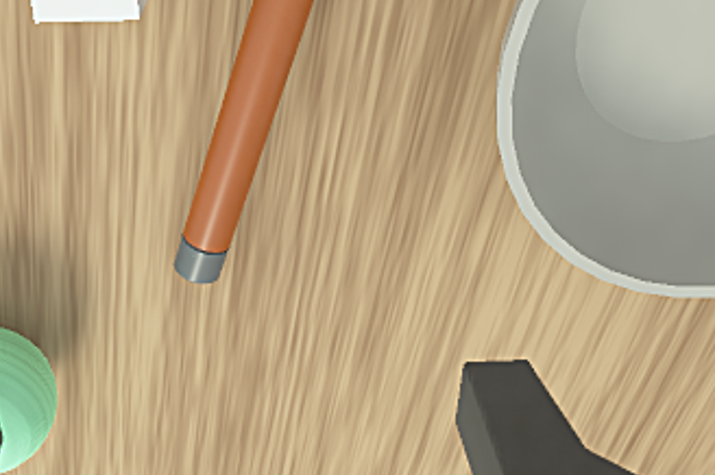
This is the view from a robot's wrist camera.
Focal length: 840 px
end effector lateral offset to the ball ... 59 mm to the left
end effector lateral offset to the marker ... 7 mm to the right
end effector lateral offset to the bowl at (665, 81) ... 106 mm to the right
the ball distance along gripper axis ... 90 mm
